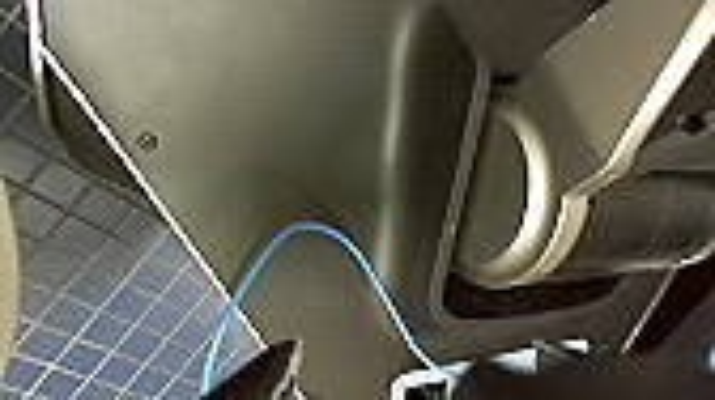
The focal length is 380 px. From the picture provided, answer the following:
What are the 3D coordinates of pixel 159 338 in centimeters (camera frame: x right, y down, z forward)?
(-28.5, 18.9, 56.3)

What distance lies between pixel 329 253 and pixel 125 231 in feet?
1.234

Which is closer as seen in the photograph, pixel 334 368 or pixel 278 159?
pixel 278 159

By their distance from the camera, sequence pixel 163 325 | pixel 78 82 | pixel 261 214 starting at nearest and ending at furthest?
pixel 78 82 < pixel 261 214 < pixel 163 325

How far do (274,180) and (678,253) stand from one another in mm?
256

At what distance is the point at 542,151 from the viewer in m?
0.196

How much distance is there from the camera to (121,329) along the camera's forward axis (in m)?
0.537

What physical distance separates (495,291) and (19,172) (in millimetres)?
523

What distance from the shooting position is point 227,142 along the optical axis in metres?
0.210

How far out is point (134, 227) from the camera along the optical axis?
498 millimetres

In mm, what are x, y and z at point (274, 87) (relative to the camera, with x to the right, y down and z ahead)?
(-44, -69, 213)

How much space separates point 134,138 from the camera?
0.629 ft

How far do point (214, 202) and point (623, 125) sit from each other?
0.204m

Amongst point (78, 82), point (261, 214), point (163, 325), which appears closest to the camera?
point (78, 82)

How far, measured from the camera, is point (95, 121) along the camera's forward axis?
0.185 meters

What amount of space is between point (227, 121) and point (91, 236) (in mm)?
389

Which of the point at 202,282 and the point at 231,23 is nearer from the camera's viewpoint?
the point at 231,23

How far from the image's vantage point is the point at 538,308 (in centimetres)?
30.6

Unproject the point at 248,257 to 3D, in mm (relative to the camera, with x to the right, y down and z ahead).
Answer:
(-61, 28, 227)

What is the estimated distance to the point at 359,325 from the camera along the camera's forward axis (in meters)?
0.271

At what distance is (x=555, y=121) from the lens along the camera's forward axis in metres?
0.191

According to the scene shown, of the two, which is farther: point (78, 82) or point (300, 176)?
point (300, 176)

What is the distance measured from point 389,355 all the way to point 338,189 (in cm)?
13.7
